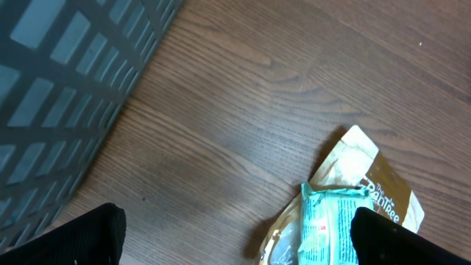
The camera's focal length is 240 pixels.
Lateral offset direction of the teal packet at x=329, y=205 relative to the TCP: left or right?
right
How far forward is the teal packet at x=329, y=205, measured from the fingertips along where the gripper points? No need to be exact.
12 cm
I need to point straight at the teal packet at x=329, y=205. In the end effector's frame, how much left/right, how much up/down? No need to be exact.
right by 10 cm, down by 11 cm
